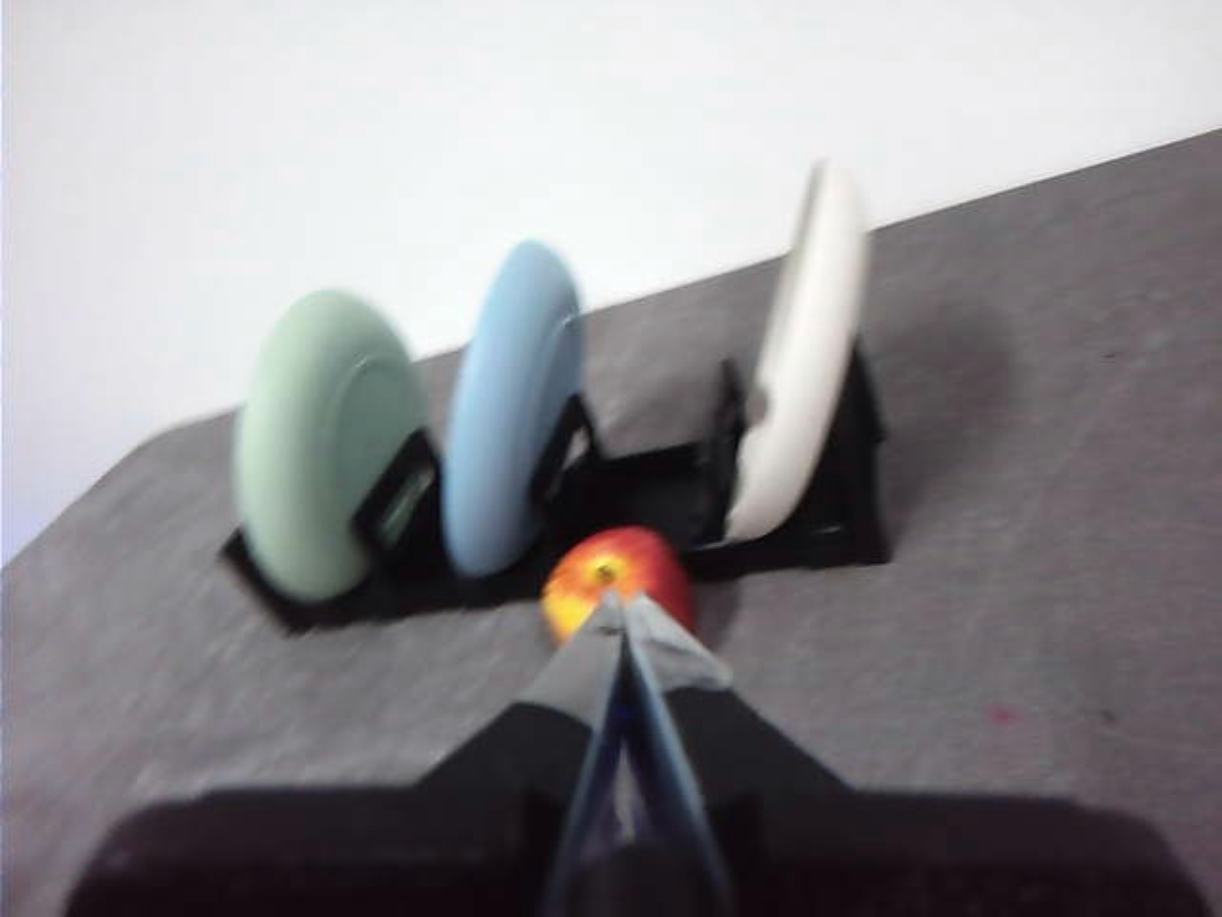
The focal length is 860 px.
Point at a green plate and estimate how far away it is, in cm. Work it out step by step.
Pixel: (327, 440)
Edges: (269, 585), (370, 306)
Size in pixels = √((370 - 269)² + (585 - 306)²) = 297 px
Real size ≈ 17.4 cm
Distance from the camera = focal length · real size / size in pixels = 860 · 17.4 / 297 = 50.4 cm
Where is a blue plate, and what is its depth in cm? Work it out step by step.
Pixel: (512, 430)
Edges: (457, 571), (560, 261)
Size in pixels = √((560 - 457)² + (571 - 261)²) = 327 px
Real size ≈ 17.4 cm
Distance from the camera = focal length · real size / size in pixels = 860 · 17.4 / 327 = 45.8 cm
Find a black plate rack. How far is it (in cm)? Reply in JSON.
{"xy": [841, 518], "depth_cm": 43.5}
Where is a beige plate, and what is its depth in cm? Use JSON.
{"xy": [802, 373], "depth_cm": 34.9}
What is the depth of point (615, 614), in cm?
12.4
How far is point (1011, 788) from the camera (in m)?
0.318
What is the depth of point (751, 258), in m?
0.802
